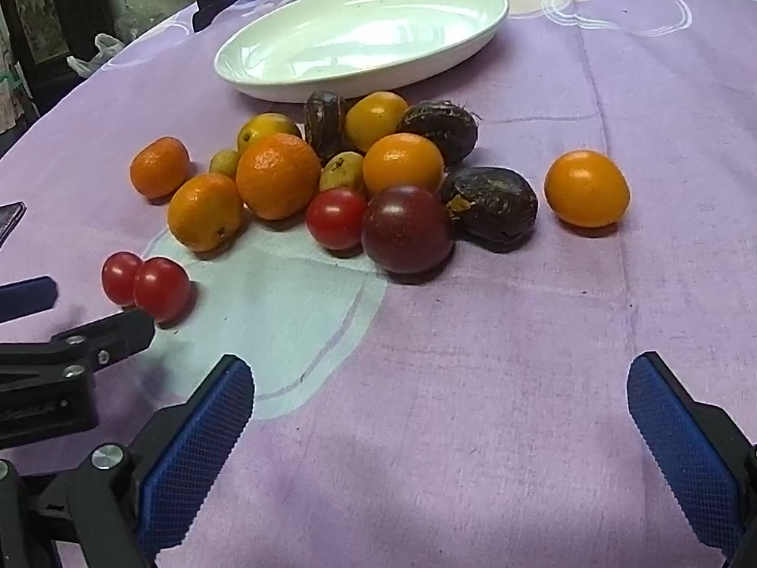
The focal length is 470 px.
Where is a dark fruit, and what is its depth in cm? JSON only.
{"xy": [407, 225], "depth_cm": 18.5}
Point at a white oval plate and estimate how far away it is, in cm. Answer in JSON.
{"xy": [348, 40], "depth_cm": 40.1}
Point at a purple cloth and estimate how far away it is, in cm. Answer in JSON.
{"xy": [462, 516], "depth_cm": 12.7}
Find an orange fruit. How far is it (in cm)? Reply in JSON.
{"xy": [277, 170], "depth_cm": 22.0}
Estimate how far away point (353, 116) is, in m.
0.259
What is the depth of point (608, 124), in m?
0.266
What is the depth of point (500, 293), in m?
0.190
